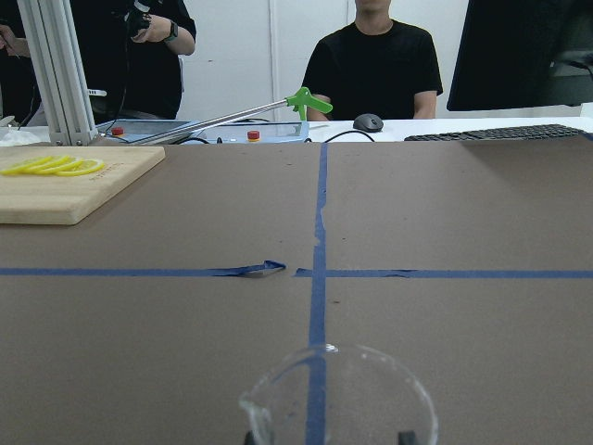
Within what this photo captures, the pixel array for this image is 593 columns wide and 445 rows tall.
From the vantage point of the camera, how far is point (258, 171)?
22.08 inches

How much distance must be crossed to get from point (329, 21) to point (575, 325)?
2387 mm

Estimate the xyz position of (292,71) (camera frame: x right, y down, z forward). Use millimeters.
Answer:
(-31, -859, 2469)

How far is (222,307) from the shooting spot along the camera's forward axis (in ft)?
0.95

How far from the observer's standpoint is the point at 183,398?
0.22 metres

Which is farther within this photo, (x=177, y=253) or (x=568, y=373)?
(x=177, y=253)

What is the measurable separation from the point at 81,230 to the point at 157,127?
830mm

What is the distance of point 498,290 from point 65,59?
2.132ft

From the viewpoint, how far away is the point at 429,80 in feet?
5.05

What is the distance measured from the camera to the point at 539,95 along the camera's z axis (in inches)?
29.19

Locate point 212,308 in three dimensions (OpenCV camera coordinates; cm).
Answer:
(-5.7, 5.9, 29.0)

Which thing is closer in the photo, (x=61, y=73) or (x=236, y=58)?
(x=61, y=73)

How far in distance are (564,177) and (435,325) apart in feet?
1.16

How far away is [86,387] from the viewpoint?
22.6cm

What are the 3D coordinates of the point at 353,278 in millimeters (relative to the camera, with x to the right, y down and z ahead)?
(41, 43, 318)

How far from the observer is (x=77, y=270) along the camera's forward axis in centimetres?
34.0

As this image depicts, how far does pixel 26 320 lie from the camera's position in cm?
28.2

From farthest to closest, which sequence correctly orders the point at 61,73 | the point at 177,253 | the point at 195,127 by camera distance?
the point at 195,127 → the point at 61,73 → the point at 177,253

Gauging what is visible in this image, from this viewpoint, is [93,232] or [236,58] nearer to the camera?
[93,232]

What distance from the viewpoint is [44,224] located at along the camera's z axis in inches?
16.55

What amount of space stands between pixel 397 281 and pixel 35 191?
0.39 metres

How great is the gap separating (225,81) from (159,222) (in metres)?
2.26

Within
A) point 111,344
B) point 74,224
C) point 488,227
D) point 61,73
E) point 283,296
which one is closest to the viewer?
point 111,344
